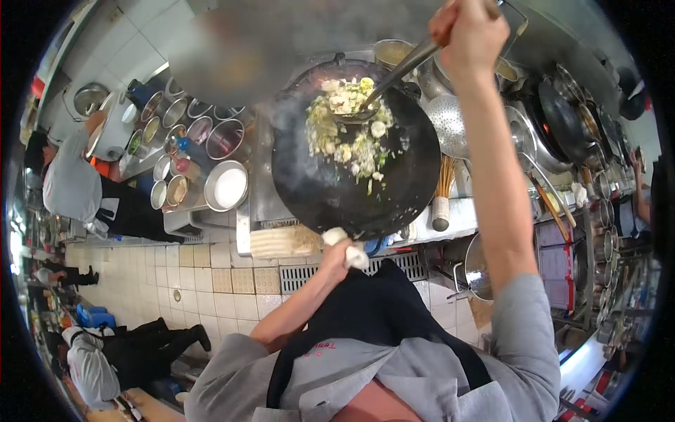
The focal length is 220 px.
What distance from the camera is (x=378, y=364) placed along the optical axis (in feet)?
0.549

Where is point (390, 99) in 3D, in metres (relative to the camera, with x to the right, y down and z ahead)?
(0.148, -0.309, 0.532)

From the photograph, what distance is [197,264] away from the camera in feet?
4.869

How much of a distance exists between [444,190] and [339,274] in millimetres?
396

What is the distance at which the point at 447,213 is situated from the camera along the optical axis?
0.530 m

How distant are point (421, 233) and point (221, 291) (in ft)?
4.893

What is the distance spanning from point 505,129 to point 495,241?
0.470 feet

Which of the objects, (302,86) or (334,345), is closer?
(334,345)

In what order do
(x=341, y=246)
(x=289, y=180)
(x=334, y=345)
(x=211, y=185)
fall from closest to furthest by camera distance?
(x=334, y=345)
(x=341, y=246)
(x=289, y=180)
(x=211, y=185)

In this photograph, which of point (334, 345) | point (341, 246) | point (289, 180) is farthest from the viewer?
point (289, 180)

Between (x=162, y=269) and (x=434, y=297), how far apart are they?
7.541 feet

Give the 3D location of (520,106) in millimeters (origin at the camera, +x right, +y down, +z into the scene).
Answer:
(838, -478, 631)

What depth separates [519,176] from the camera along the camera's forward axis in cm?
17.9

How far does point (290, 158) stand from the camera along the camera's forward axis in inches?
21.87

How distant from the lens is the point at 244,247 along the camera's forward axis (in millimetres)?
661

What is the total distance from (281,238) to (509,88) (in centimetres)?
121.4

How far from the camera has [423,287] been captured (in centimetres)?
126.7

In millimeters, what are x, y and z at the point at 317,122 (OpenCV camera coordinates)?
(-57, -256, 590)

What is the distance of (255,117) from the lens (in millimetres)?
762

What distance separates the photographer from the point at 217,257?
57.86 inches

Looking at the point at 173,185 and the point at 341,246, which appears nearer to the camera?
the point at 341,246

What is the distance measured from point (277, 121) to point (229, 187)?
0.924ft
